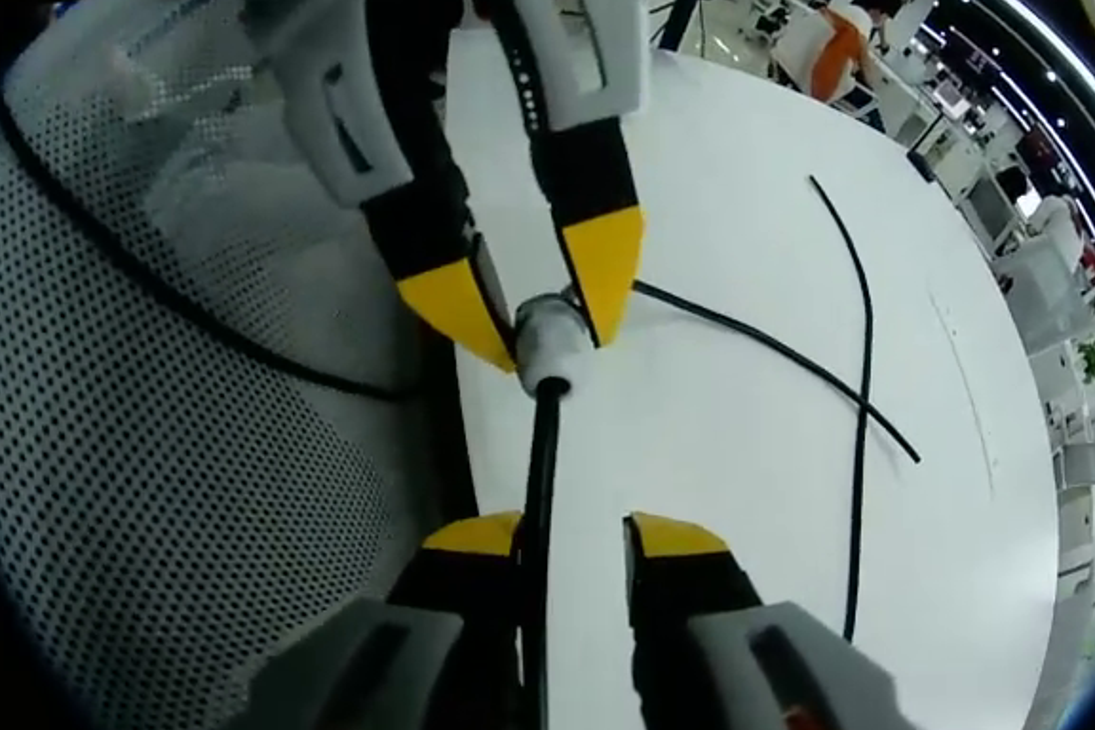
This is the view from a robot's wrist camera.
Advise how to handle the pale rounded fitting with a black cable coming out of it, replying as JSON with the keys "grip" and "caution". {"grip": "Hold the fitting firmly by its sides", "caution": "Avoid tugging or sharply bending the cable"}
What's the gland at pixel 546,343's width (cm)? 2.0
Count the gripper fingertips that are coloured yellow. Four
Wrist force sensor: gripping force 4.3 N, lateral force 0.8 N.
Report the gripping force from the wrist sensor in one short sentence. The gripping force is 4.3 N.
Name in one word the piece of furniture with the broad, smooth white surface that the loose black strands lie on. Table
